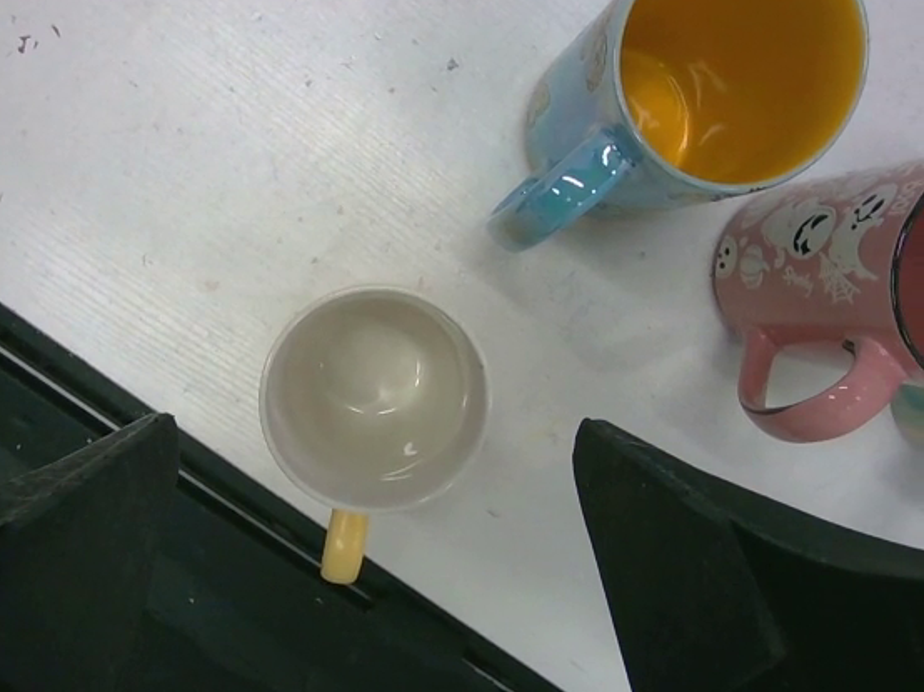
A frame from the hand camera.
In standard image coordinates, where y grows downward, which of the cream mug near <376, 397> or the pink mug near <843, 282> has the larger y value?
A) the pink mug
B) the cream mug
B) the cream mug

Looking from the camera, where would a wedge on the cream mug near <376, 397> stop it from drifting sideways into the pink mug near <843, 282>, left or right?
A) left
B) right
B) right

If this picture were rotated 90 degrees counterclockwise, which of the pink mug near <843, 282> or the cream mug near <376, 397> would be further left?
A) the cream mug
B) the pink mug
B) the pink mug

Which of the image's two halves, right or left, should you print if you want the pink mug near <843, 282> in the print?
A) right
B) left
A) right

